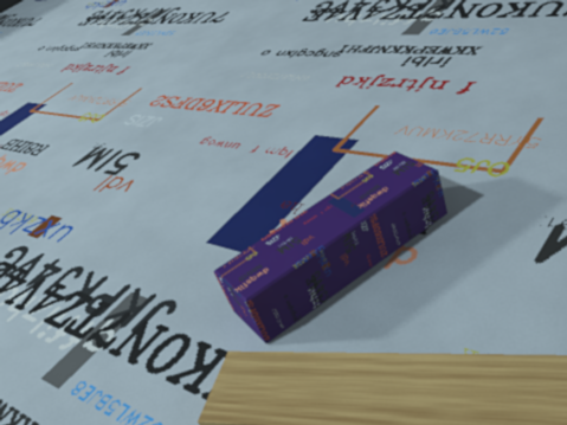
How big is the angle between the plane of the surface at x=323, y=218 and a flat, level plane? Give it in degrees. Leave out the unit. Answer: 0
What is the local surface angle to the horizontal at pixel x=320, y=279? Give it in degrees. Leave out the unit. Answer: 90
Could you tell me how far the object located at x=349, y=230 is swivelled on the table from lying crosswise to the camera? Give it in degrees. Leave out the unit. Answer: 33
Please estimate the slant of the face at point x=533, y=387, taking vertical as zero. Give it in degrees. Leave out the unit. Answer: 90
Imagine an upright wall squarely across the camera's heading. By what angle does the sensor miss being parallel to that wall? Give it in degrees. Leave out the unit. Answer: 33
